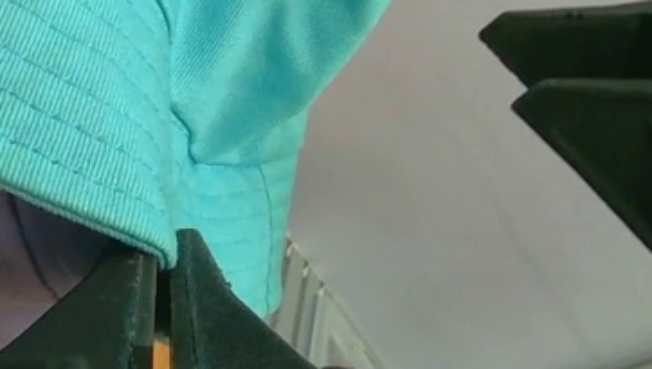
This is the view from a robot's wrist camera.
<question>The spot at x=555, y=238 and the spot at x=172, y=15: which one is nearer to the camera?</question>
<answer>the spot at x=172, y=15</answer>
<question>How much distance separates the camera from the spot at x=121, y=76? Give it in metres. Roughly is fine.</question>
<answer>0.12 metres</answer>
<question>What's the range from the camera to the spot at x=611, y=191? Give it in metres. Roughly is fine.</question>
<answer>0.25 metres</answer>
